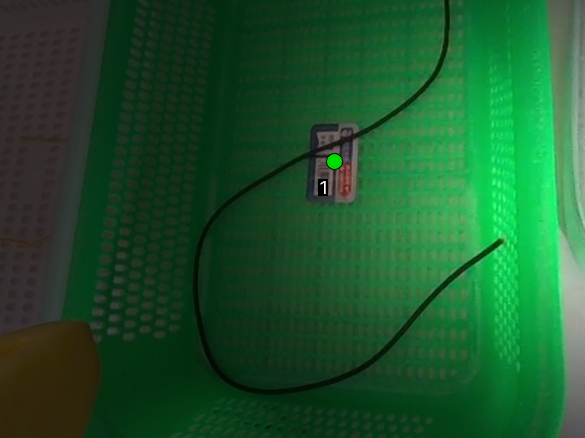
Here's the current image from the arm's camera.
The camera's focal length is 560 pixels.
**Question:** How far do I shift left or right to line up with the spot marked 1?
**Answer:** 2.5 cm to the left.

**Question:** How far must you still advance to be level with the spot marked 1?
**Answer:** 27.0 cm.

